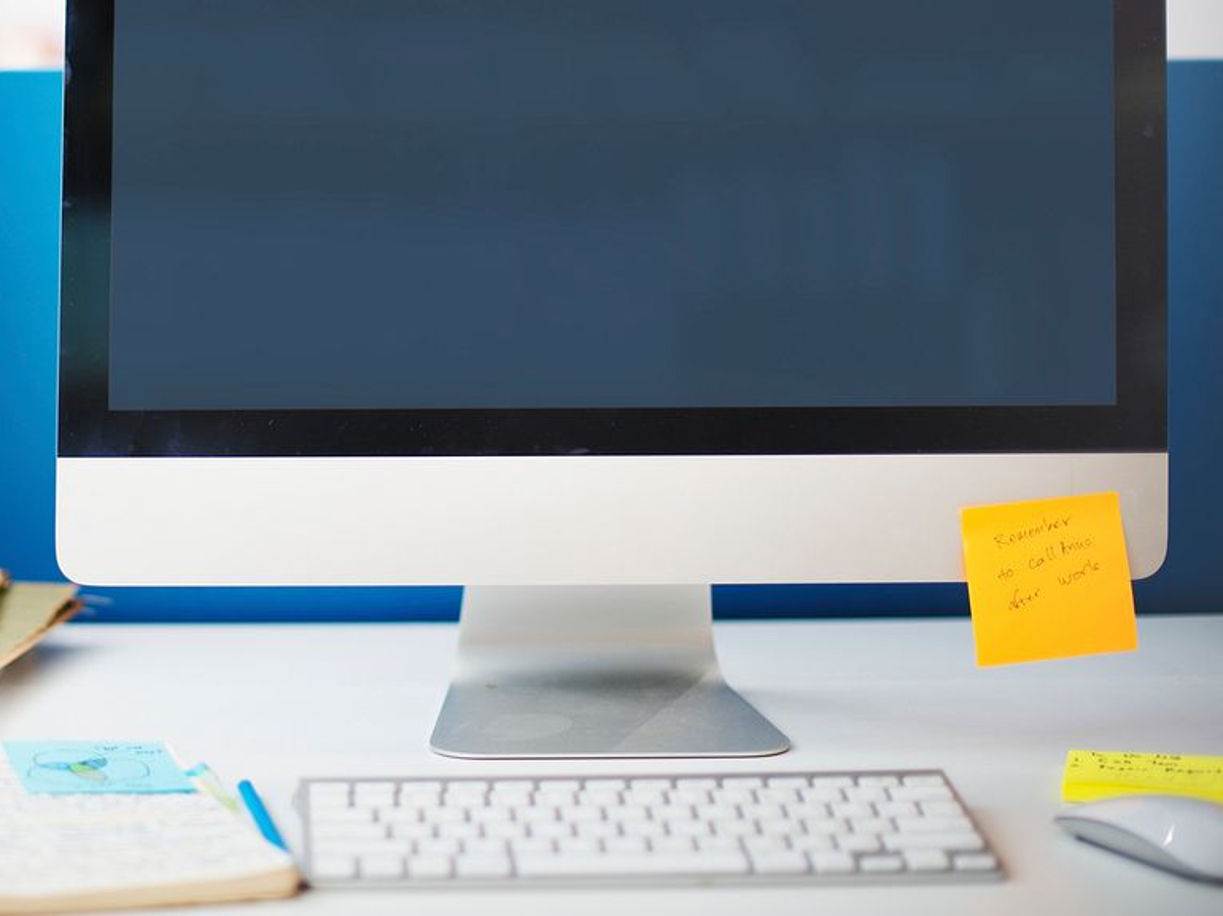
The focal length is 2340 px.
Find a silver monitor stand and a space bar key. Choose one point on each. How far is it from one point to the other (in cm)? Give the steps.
Silver monitor stand: at (592, 678), depth ≈ 112.9 cm
Space bar key: at (628, 865), depth ≈ 91.1 cm
Difference in the image plane ≈ 4.0 cm
Depth difference = 112.9 - 91.1 = 21.8 cm
Distance = √(difference in the image plane² + depth difference²) = √(4.0² + 21.8²) = 22.2 cm
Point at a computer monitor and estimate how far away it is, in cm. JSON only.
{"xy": [606, 209], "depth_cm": 106.3}
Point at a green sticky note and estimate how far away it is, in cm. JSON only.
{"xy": [97, 767], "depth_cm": 101.2}
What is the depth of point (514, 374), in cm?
105.9
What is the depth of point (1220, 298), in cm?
131.1
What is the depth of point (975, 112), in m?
1.067
